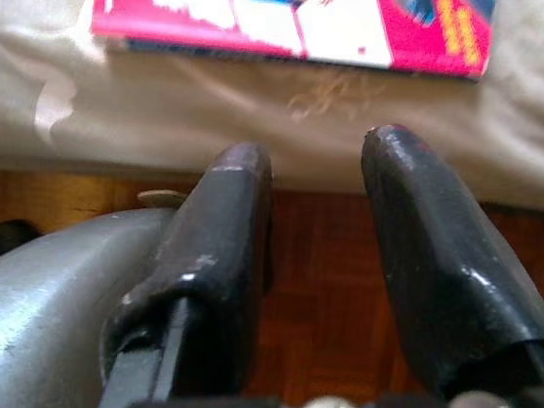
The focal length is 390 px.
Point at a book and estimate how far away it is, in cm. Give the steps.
Position in the image: (404, 20)
Edges: (93, 23), (490, 23)
Span in the image = 490 − 93 = 397 px
True span ≈ 23.2 cm
Depth = focal length × true span ÷ span in the image = 390 × 23.2 ÷ 397 = 22.8 cm
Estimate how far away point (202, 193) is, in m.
0.068
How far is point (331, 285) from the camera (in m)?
0.843
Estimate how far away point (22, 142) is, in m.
0.262
